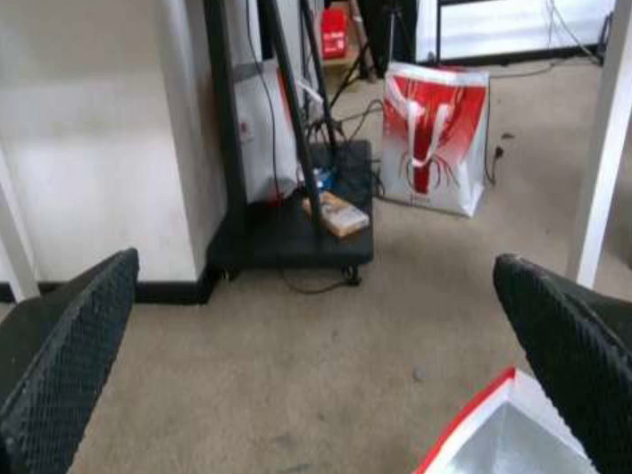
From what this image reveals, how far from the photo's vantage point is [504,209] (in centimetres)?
133.1

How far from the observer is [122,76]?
0.884m

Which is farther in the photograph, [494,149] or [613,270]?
[494,149]

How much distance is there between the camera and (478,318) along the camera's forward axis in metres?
0.961

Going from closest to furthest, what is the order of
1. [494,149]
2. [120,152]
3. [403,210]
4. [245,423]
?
[245,423]
[120,152]
[403,210]
[494,149]

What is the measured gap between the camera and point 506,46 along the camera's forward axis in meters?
2.770

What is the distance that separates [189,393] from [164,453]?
0.383 feet

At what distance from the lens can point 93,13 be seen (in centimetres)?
84.4

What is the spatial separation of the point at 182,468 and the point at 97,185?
551mm

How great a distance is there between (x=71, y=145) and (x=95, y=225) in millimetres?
155

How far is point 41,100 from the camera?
0.916m

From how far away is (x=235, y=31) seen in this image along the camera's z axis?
1.141 meters

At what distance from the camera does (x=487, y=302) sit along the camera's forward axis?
99.4cm

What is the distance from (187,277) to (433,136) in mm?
738

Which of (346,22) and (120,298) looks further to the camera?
(346,22)

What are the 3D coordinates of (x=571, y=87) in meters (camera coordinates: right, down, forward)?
(1.245, -0.548, 2.233)

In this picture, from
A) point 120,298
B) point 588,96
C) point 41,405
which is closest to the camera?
point 41,405

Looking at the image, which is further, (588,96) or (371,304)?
(588,96)

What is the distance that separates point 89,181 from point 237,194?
349mm

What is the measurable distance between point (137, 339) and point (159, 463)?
1.022ft

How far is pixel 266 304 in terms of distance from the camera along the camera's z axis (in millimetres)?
1039

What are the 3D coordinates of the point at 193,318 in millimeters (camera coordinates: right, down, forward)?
(-297, 147, 1019)

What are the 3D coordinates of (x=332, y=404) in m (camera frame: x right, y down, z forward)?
(0.028, 0.231, 0.799)
